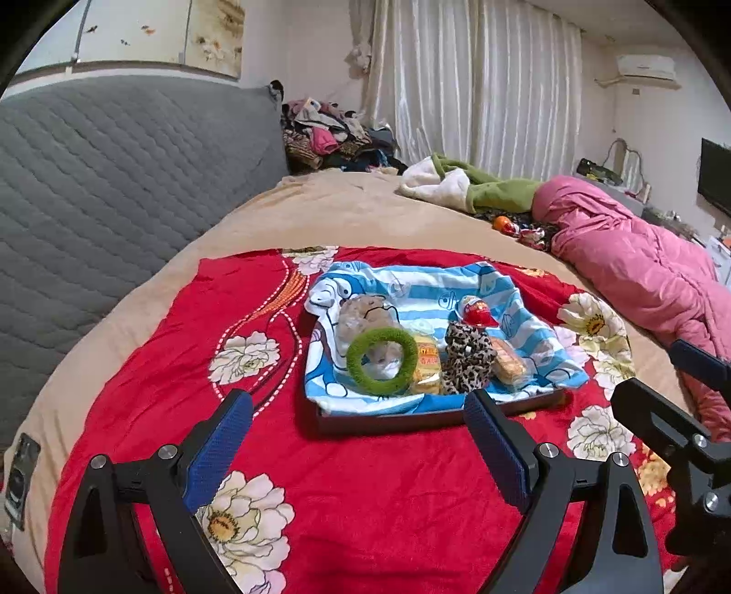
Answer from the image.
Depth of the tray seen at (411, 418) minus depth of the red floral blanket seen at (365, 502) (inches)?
Roughly 2.0 inches
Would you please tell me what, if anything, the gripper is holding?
The gripper is not holding anything; its jaws are open and empty.
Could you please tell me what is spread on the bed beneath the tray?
A red blanket with a floral pattern is spread on the bed beneath the tray.
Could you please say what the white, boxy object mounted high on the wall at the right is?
It is an air conditioner.
